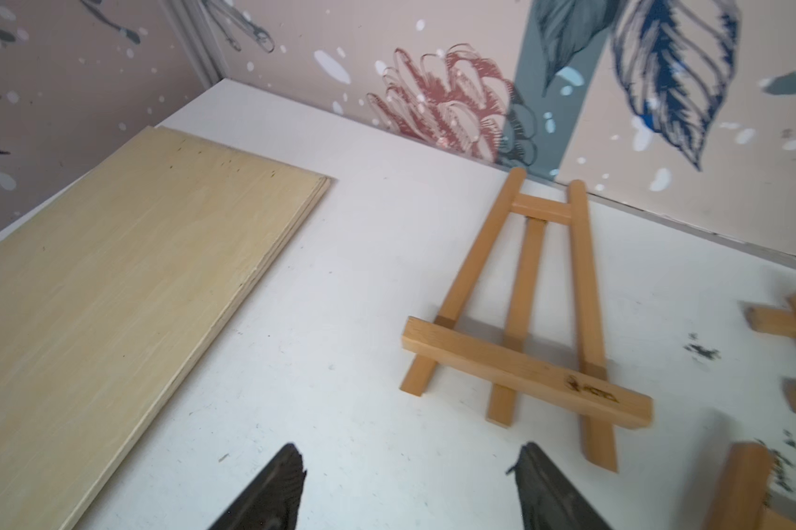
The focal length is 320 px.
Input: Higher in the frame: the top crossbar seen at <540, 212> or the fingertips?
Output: In the frame, the top crossbar seen at <540, 212> appears higher than the fingertips.
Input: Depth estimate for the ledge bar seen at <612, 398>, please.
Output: The range from the camera to the ledge bar seen at <612, 398> is 23.2 cm.
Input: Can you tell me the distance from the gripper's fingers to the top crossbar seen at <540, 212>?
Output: Straight-line range from the fingertips to the top crossbar seen at <540, 212>: 31.9 cm.
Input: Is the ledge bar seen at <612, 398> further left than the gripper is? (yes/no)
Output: no
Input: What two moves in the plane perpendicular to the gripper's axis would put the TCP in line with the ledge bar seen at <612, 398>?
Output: To line the gripper up with the ledge bar seen at <612, 398> in its own frame, it should move 14.7 cm right and 8.9 cm down.
